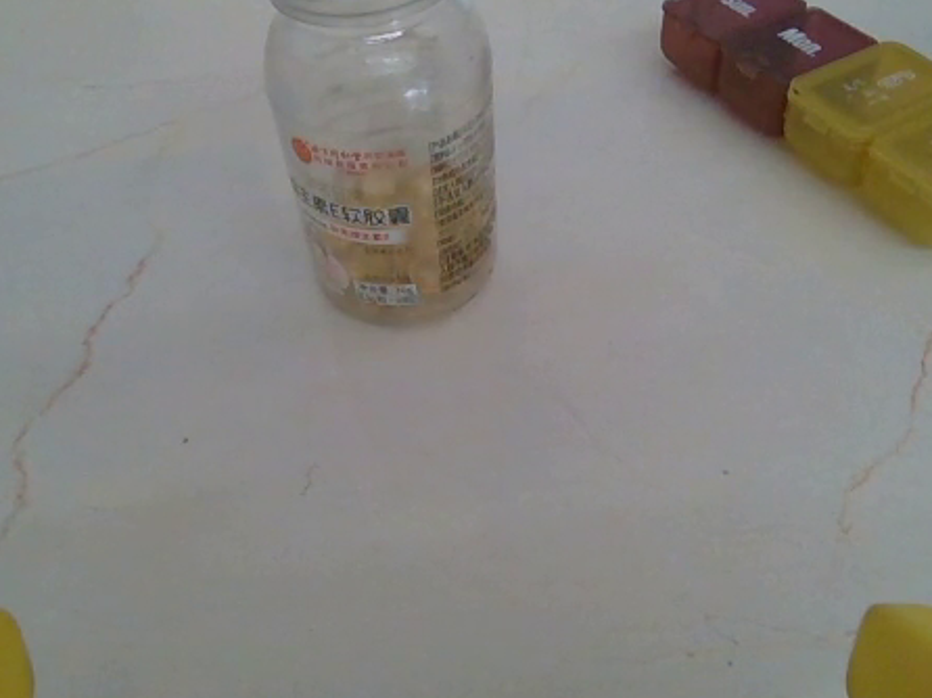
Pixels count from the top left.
If you were aiming the camera, would you swing it right or left to put the dark red container seen at [707, 15] dead centre? Return JSON.

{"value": "right"}

For the dark red container seen at [707, 15] to be kept by the crop, which half of the frame should be trimmed off, right or left? Return JSON.

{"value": "left"}

